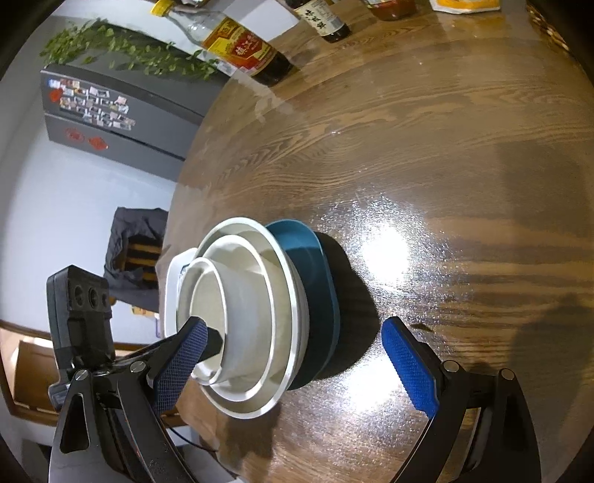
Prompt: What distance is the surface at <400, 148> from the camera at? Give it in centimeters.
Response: ~14.5 centimeters

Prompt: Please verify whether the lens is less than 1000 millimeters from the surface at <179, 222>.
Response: Yes

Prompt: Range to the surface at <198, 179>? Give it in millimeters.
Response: ~399 millimeters

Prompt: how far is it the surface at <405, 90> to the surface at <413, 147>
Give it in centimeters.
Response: ~6.6 centimeters

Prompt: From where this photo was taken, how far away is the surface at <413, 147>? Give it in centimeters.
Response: ~13.8 centimeters

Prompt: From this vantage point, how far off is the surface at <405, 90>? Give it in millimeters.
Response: ~145 millimeters

